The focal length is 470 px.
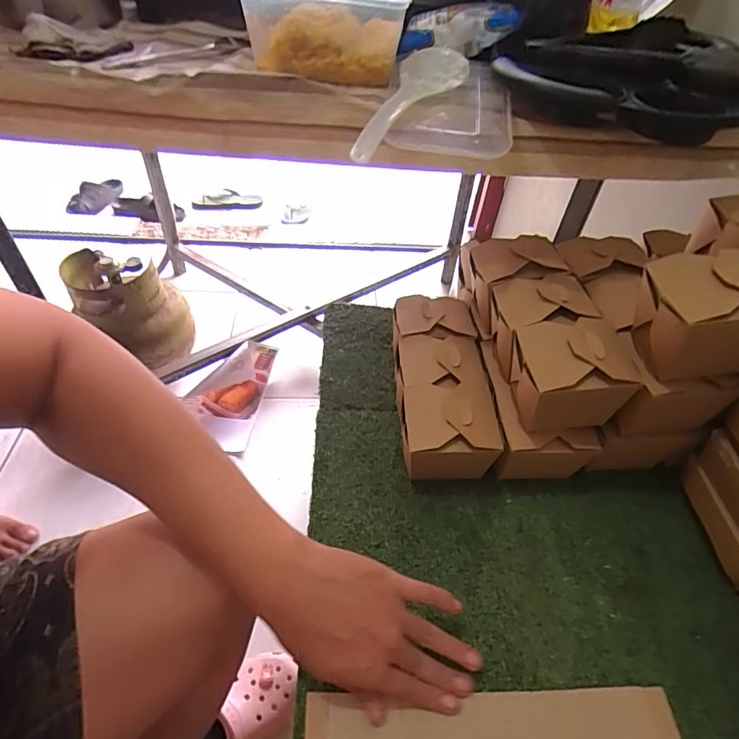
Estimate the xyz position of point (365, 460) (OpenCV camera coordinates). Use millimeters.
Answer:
(-5, 107, 562)

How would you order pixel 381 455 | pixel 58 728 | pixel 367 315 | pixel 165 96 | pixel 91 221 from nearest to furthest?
pixel 58 728, pixel 165 96, pixel 381 455, pixel 367 315, pixel 91 221

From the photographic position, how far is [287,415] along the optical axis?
117.4 cm

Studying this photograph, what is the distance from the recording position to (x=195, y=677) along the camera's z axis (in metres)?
0.400

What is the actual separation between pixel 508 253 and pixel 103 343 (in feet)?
1.418

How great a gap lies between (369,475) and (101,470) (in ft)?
0.915

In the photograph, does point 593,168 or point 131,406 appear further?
point 593,168

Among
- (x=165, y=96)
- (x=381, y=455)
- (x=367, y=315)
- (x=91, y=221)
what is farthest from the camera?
(x=91, y=221)

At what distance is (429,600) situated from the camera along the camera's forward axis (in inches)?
15.34

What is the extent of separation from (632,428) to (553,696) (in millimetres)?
262

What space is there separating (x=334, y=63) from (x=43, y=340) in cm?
36.9

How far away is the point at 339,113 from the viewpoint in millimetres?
457

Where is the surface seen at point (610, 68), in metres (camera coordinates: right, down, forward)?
(0.248, -0.310, 0.488)

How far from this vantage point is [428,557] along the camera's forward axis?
49.1 cm

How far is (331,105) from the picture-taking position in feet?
1.501

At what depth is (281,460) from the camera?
1182mm

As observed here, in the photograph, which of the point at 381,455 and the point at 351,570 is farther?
the point at 381,455

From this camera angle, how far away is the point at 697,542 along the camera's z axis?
51.7 cm

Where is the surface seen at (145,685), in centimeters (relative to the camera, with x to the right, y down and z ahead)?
(-17.8, 25.1, 37.6)

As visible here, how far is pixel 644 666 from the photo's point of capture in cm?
43.4

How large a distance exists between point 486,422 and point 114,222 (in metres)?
1.780

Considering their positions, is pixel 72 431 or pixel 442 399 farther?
pixel 442 399

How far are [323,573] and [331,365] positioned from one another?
0.344 metres
